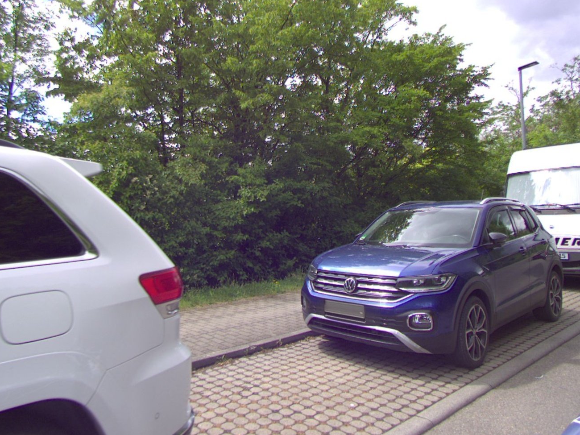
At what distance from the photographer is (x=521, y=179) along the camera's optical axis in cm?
966

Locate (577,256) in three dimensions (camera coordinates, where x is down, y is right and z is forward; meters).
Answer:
(0.63, 4.90, 8.40)

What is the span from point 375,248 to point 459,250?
0.78m

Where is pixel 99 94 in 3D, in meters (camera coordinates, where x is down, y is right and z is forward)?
(-2.13, -3.43, 7.56)

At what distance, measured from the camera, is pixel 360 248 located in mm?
5019

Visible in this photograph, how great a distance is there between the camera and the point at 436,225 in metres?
6.38

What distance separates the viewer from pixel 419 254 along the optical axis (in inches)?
175

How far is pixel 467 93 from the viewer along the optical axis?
15.7 m

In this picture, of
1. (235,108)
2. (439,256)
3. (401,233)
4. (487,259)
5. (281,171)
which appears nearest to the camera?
(439,256)

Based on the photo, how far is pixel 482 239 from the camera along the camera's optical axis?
15.8 feet

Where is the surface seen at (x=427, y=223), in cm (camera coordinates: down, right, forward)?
(8, 185, 637)

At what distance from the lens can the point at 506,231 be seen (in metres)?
4.91

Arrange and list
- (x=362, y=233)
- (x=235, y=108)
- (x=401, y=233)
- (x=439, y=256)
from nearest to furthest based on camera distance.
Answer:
(x=439, y=256), (x=362, y=233), (x=401, y=233), (x=235, y=108)

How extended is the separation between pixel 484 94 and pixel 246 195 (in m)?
10.3

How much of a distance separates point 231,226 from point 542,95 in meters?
38.7

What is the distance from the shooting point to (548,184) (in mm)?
9198

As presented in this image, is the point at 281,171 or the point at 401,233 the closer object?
the point at 401,233

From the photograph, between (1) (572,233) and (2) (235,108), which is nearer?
(1) (572,233)

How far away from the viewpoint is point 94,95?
293 inches

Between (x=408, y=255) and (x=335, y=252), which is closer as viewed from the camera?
(x=408, y=255)

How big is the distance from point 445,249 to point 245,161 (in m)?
7.48

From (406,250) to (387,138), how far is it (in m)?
8.08

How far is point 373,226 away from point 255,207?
376cm
